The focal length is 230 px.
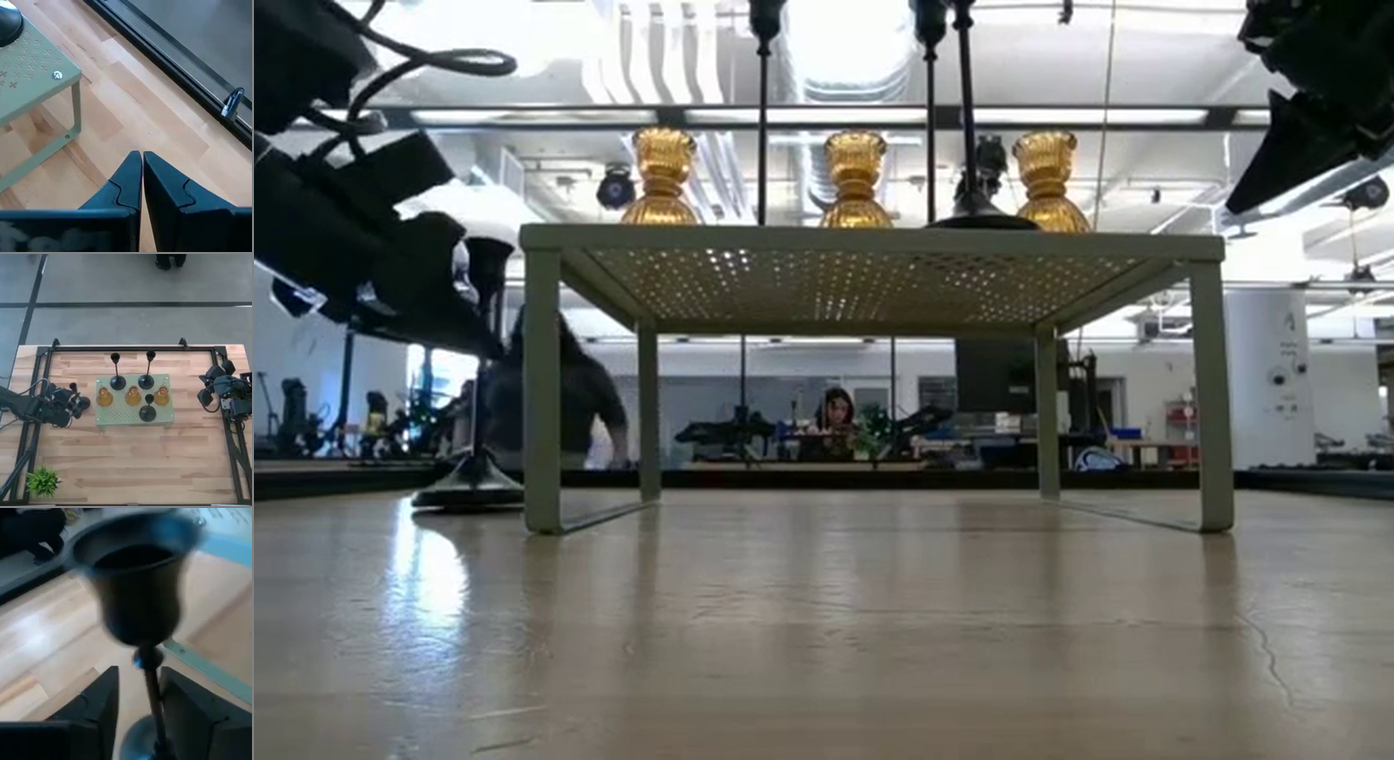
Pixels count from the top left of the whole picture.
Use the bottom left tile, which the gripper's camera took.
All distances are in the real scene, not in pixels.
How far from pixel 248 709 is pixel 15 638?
0.283 metres

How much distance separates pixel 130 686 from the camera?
24.4 centimetres

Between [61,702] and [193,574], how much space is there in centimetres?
34.8

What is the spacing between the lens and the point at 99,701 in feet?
0.226

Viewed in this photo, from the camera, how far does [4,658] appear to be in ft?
0.845

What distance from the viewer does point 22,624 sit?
0.991 feet

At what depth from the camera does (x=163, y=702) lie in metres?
0.097

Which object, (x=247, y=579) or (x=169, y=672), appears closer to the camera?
(x=169, y=672)

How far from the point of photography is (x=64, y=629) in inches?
11.89

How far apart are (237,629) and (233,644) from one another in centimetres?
3.5

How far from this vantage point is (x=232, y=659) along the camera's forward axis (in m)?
0.288

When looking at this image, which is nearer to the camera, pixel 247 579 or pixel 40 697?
pixel 40 697

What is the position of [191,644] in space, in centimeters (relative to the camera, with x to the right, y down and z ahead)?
(8.6, 1.4, 30.2)

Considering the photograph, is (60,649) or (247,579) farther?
(247,579)

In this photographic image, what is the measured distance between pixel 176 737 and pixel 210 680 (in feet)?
0.646

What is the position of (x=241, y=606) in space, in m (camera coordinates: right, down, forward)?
(0.191, -0.046, 0.381)

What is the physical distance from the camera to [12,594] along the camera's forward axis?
1.127 ft
